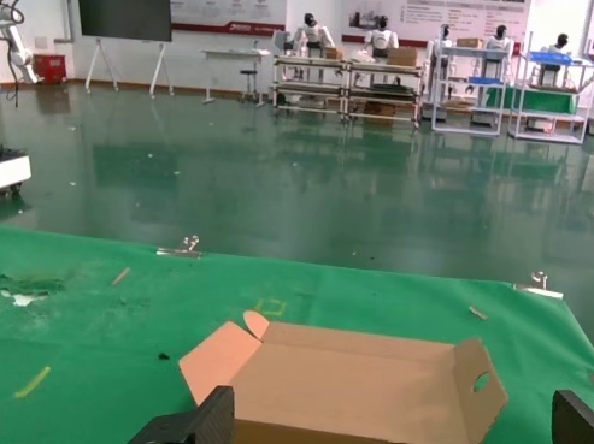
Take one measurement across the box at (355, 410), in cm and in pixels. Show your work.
True size ≈ 26.0 cm
Opposite edges: (192, 391), (490, 426)
Apparent size = √((490 - 192)² + (426 - 391)²) = 300 px
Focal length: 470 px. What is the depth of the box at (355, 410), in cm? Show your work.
Depth = focal length × true size / apparent size = 470 × 26.0 / 300 = 40.7 cm
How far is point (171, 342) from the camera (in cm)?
57.0
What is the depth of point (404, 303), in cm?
69.5
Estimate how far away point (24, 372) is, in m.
0.501
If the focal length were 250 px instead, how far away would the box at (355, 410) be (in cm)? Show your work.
Depth = focal length × true size / apparent size = 250 × 26.0 / 300 = 21.7 cm
